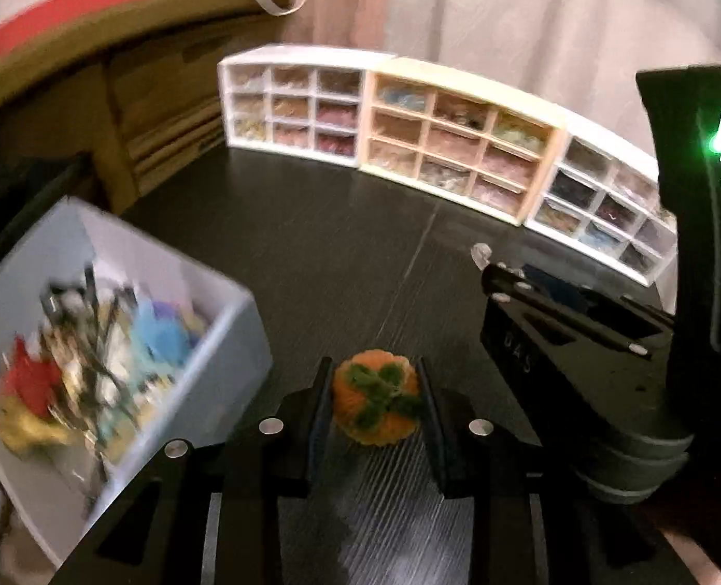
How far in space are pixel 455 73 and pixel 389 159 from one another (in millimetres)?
120

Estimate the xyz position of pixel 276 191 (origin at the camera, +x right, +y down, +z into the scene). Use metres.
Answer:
(-0.083, -0.098, 0.294)

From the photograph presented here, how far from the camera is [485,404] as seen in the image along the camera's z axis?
17.8cm

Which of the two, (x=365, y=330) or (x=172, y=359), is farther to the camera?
(x=365, y=330)

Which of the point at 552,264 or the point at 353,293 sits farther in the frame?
the point at 552,264

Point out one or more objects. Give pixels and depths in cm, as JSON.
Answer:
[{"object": "dark table", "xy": [323, 239], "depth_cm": 25.6}, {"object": "light blue open box", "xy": [188, 394], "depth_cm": 10.3}]

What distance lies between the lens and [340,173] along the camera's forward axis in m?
0.322

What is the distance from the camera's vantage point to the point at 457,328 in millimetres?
212

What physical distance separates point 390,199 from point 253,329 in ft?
0.672

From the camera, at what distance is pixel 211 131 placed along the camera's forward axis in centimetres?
46.2

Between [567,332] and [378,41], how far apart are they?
0.794 meters

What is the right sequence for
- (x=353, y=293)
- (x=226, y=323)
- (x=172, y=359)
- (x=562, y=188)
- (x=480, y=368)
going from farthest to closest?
(x=562, y=188) → (x=353, y=293) → (x=480, y=368) → (x=172, y=359) → (x=226, y=323)

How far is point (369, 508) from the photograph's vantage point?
0.452ft

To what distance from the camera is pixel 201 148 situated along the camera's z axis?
45.9cm

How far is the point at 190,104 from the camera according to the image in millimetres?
389

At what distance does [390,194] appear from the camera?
303 millimetres

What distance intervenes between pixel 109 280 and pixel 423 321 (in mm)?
257

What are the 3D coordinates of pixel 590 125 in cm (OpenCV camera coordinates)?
(24.0, -17.7, 23.6)
